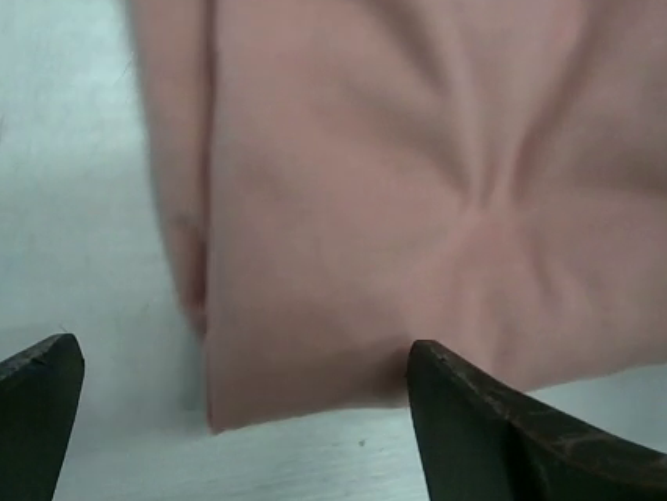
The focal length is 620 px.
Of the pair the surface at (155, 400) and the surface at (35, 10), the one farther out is the surface at (155, 400).
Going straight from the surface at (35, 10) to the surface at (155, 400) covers 108 mm.
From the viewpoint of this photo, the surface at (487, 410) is 99 mm away.
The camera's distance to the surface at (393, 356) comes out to 163 mm.
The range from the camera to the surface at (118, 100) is 157 mm.
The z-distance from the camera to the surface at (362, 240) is 157 mm.
